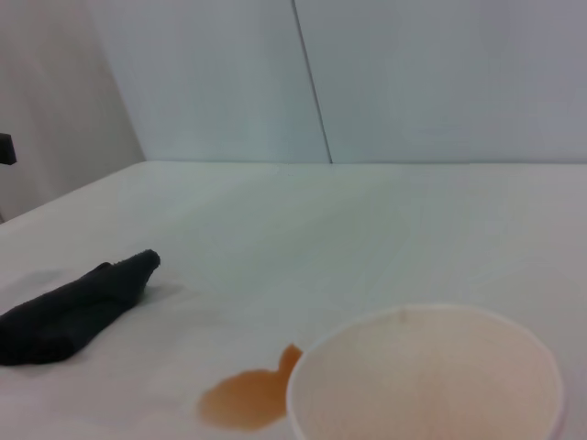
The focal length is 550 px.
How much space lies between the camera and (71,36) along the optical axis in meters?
1.25

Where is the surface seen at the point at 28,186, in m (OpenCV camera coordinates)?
(-0.836, -0.111, 1.736)

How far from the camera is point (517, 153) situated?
48.0 centimetres

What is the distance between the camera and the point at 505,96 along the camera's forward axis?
1.520ft

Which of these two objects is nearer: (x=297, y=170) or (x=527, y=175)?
(x=527, y=175)

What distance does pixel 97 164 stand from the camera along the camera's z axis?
1427mm

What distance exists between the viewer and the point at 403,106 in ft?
1.75

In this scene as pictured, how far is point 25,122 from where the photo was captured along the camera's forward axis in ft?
5.10

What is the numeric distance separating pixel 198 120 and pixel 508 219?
1.548 feet

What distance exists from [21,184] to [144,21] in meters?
1.24

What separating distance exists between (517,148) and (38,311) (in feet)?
1.32

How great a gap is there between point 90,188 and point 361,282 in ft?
1.84

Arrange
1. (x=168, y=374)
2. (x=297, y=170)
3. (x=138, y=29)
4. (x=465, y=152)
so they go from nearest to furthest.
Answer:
(x=168, y=374)
(x=465, y=152)
(x=297, y=170)
(x=138, y=29)

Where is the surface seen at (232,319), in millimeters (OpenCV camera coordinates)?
(-44, 65, 369)

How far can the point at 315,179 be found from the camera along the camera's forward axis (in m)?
0.59

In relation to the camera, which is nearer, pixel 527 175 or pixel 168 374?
pixel 168 374

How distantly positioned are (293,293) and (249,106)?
353mm

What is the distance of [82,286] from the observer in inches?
16.23

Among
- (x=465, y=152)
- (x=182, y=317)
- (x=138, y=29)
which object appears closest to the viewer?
(x=182, y=317)

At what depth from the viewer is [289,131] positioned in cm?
65.0

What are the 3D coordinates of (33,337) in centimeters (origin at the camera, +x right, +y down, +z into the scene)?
(-18.4, 8.0, 38.9)

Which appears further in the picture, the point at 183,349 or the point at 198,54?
the point at 198,54

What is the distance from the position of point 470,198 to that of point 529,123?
8.1cm
